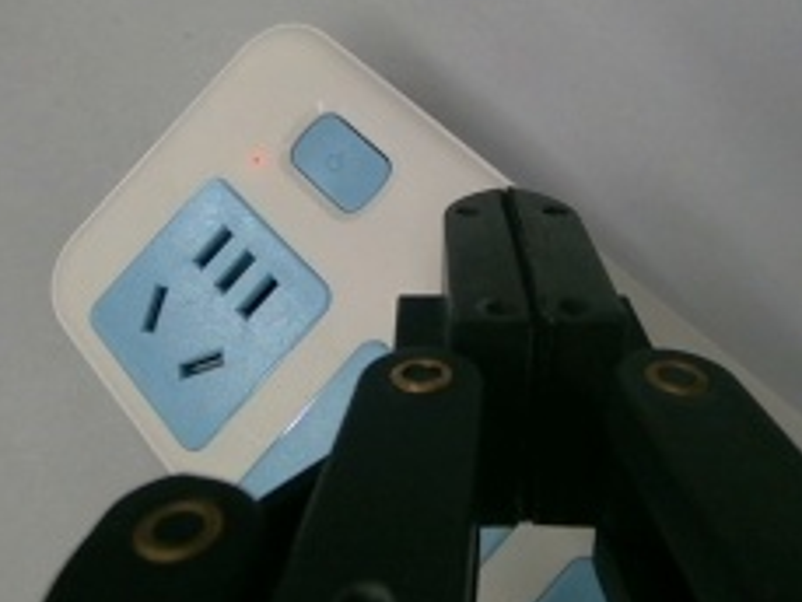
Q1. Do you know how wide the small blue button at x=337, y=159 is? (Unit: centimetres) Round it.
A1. ~1 centimetre

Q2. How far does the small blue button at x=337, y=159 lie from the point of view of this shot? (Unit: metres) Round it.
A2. ~0.13 metres

